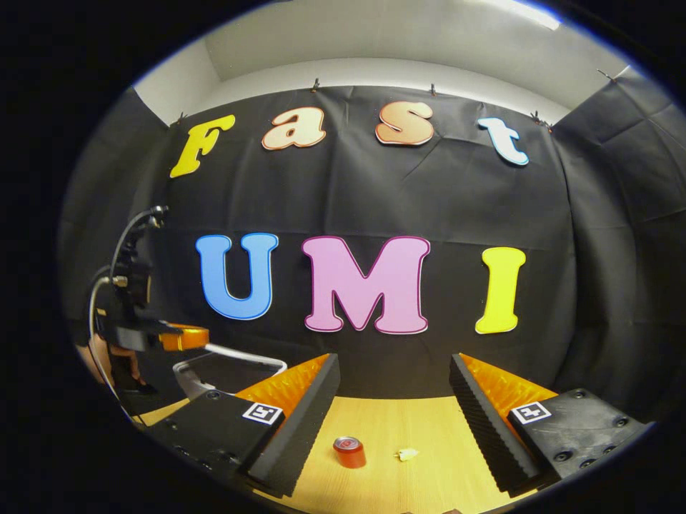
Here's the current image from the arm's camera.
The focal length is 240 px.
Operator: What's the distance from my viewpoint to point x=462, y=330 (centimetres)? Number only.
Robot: 58.6
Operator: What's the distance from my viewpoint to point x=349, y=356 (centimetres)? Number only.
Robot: 64.4
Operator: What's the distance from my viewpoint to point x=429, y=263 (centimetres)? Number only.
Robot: 60.3
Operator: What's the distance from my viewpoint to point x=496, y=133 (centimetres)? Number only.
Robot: 60.6
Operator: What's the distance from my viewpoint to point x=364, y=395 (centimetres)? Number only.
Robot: 65.1
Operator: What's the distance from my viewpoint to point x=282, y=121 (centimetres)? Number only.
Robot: 68.8
